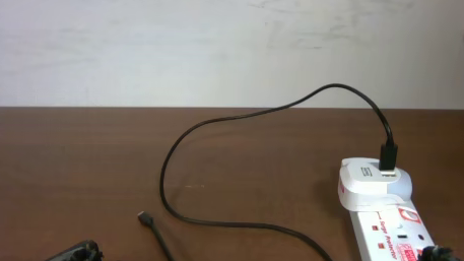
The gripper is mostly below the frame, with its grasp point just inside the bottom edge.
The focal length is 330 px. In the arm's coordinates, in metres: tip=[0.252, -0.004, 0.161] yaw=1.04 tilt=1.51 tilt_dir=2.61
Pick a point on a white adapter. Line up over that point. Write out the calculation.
White adapter: pixel (392, 236)
Going straight down, the gripper lands: below the picture
Error right in the picture ≈ 0.115 m
Error up in the picture ≈ 0.156 m
Picture right, in the arm's axes = (cos(yaw), sin(yaw)) = (cos(1.04), sin(1.04)) = (0.506, 0.862)
Picture up, in the arm's axes = (-sin(yaw), cos(yaw)) = (-0.862, 0.506)
Move = error right × picture right + error up × picture up = 0.115 × (0.506, 0.862) + 0.156 × (-0.862, 0.506) = (-0.076, 0.178) m
New position = tip + move = (0.252, -0.004) + (-0.076, 0.178) = (0.176, 0.174) m
Distance to move = √((-0.076)² + 0.178²) = 0.194 m
Already lined up (within 0.02 m)? 0.194 ≥ 0.02, so no
